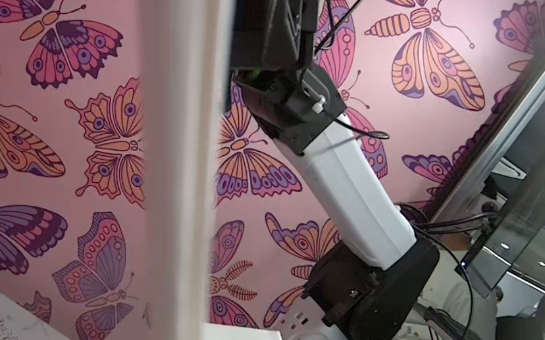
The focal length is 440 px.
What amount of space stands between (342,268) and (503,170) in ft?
1.407

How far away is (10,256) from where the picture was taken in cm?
70.9

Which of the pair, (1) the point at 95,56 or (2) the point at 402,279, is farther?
(1) the point at 95,56

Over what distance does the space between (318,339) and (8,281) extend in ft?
1.840

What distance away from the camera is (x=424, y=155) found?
833 mm

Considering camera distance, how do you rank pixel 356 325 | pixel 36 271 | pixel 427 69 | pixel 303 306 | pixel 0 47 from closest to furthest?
pixel 356 325
pixel 303 306
pixel 0 47
pixel 36 271
pixel 427 69

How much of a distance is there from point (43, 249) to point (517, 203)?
0.727 metres

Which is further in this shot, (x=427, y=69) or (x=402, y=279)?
(x=427, y=69)

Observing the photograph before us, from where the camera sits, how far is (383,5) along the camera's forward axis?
0.789m

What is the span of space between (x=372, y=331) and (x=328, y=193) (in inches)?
5.96

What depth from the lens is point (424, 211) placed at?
2.757 ft

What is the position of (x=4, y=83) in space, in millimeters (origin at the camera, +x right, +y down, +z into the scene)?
(-451, -138, 677)

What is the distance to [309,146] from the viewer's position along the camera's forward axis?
0.427 m

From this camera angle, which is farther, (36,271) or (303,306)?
(36,271)

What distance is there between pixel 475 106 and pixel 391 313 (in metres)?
0.464

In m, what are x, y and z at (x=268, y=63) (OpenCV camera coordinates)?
(-0.005, -0.060, 0.274)

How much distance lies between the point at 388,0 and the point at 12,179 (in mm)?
691

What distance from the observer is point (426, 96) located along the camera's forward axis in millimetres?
821

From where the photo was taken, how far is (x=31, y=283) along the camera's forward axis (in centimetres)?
72.2

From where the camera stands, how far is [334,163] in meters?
0.446

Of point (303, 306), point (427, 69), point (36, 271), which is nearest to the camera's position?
point (303, 306)

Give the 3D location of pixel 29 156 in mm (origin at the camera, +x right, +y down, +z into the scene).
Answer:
(-420, -22, 698)

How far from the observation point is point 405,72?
809mm
